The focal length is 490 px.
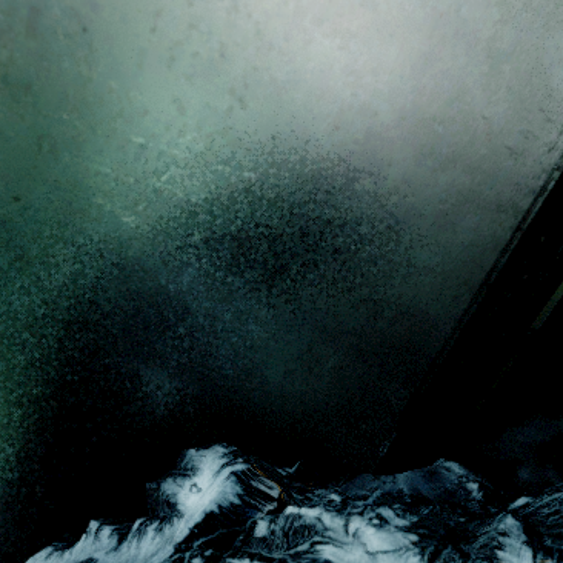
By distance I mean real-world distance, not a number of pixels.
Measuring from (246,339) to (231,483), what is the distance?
1.16ft

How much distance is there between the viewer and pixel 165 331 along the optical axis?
1.15 metres

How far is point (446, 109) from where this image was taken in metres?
1.07

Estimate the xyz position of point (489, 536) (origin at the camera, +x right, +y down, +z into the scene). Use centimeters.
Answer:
(32, 40, 75)

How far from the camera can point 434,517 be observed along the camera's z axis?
1.04 metres

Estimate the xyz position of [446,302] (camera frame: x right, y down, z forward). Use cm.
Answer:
(44, 6, 134)

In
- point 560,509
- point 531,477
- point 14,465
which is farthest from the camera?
point 531,477

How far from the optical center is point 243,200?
1048 mm

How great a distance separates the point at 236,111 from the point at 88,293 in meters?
0.49

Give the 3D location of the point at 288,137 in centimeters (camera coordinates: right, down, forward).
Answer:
(1, -28, 101)

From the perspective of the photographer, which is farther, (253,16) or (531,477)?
(531,477)

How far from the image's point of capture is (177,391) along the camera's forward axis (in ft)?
4.08

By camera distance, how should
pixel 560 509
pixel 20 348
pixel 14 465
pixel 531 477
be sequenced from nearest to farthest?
pixel 560 509 → pixel 20 348 → pixel 14 465 → pixel 531 477

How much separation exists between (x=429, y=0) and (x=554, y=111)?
0.41 metres

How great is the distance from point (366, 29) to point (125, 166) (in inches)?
20.4

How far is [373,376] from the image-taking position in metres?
1.40

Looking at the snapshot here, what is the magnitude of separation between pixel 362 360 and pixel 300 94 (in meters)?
0.72

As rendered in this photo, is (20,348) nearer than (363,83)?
No

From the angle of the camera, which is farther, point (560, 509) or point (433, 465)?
point (433, 465)

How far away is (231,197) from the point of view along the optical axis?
104 centimetres

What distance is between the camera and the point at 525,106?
1122 mm

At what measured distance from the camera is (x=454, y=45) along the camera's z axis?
1014 mm

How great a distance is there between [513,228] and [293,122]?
652mm
